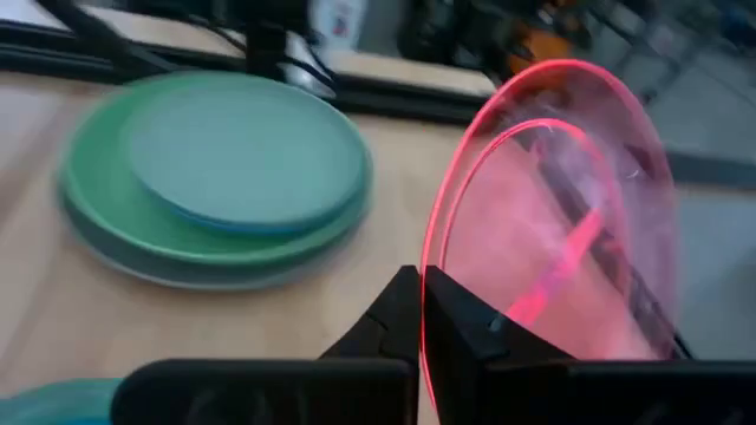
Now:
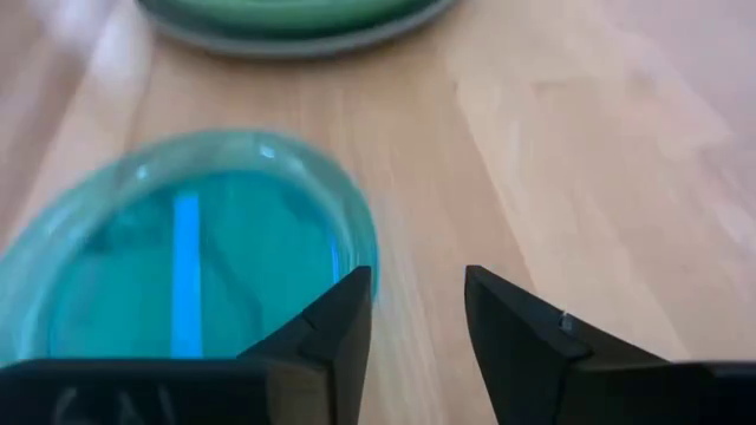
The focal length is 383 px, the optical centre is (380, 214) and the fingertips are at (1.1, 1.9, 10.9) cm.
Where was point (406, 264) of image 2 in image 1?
out of view
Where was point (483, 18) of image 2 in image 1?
[372, 256]
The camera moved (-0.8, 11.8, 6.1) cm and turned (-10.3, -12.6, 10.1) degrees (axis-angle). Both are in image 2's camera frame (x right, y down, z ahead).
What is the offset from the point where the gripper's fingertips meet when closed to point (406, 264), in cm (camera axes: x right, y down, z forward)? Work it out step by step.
Match in image 1: out of view, so can't triangulate
Depth ≈ 16.4 cm
Right of the camera = (x - centre x) · depth / focal length = (406 - 380) · 16.4 / 383 = 1.1 cm
Down from the camera = (y - centre y) · depth / focal length = (264 - 214) · 16.4 / 383 = 2.1 cm
From the fingertips = (right, down, depth) - fingertips = (1.1, 2.1, 16.4) - (1.1, 1.9, 10.9) = (0.0, 0.2, 5.5) cm
Between the fingers? no
